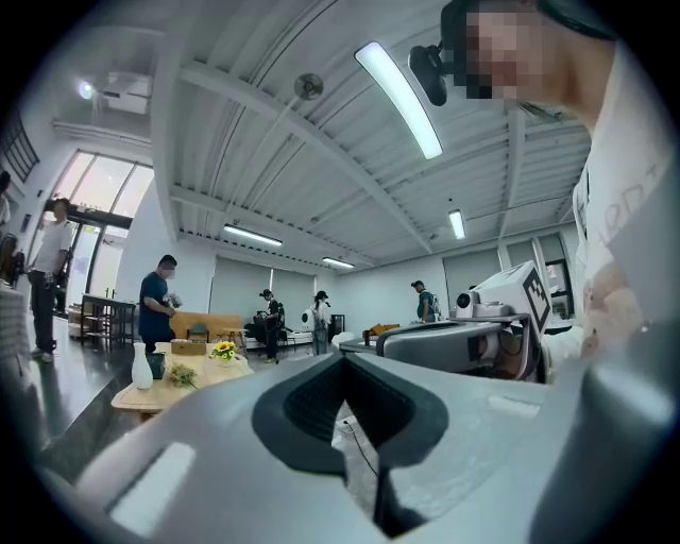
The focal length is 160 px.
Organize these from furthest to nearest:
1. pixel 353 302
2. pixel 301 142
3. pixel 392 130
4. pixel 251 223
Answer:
pixel 353 302
pixel 251 223
pixel 301 142
pixel 392 130

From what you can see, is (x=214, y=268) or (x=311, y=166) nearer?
(x=311, y=166)

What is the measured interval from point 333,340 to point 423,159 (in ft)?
13.911

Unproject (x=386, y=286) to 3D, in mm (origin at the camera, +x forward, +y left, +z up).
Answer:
(4983, -1424, -424)

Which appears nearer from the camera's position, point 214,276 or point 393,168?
point 393,168

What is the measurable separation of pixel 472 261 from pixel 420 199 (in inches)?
108.50

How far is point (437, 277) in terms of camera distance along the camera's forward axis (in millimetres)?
4180

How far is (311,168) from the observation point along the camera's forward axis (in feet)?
6.019

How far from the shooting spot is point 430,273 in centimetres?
430.1

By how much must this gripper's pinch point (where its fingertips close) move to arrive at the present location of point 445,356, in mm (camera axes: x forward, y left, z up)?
(-13, -68, -8)

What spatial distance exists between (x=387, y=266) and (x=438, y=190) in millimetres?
3156

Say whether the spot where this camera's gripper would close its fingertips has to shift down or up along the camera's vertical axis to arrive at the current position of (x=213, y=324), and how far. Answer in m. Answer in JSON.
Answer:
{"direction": "down", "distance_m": 1.180}

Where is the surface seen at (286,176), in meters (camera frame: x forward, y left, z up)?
(1.949, 0.757, 1.325)

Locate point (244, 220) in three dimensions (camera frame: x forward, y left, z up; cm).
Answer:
(260.4, 176.7, 96.6)

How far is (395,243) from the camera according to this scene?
164.08 inches

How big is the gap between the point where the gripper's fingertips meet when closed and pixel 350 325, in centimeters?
563.5

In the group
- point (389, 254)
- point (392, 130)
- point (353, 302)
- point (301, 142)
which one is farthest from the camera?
point (353, 302)

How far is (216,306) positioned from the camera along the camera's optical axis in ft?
11.411

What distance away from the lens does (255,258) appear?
4.384m

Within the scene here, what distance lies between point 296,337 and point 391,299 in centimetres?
315.5

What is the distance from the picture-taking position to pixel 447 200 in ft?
7.547

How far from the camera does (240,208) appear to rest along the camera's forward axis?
2441 millimetres

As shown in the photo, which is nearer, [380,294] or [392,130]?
[392,130]

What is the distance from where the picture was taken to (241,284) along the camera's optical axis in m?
4.087

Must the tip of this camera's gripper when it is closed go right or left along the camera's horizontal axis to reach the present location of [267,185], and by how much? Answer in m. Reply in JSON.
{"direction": "left", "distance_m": 1.091}

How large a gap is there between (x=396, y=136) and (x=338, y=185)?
3.437 ft

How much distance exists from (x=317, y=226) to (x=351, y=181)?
1427 mm
